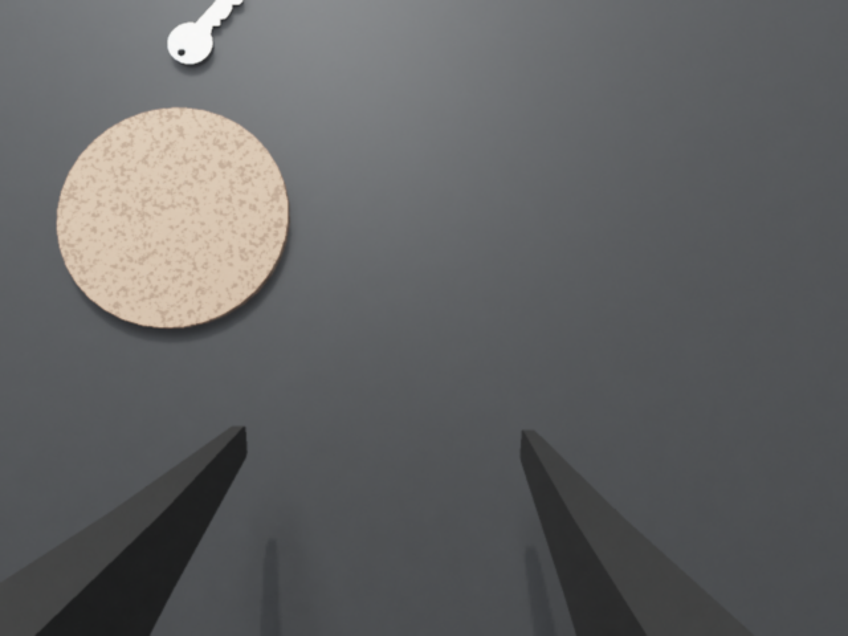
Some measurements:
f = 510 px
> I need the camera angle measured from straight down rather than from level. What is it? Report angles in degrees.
7 degrees
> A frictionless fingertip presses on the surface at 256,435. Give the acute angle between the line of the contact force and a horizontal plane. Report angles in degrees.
90 degrees
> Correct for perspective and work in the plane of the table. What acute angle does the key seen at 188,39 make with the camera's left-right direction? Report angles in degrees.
44 degrees
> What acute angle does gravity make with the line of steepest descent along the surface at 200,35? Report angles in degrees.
88 degrees
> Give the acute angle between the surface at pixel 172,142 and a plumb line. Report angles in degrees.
90 degrees
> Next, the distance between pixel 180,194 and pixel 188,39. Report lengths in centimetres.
7.0 cm
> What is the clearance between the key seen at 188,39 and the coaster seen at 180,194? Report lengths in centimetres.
2.1 cm
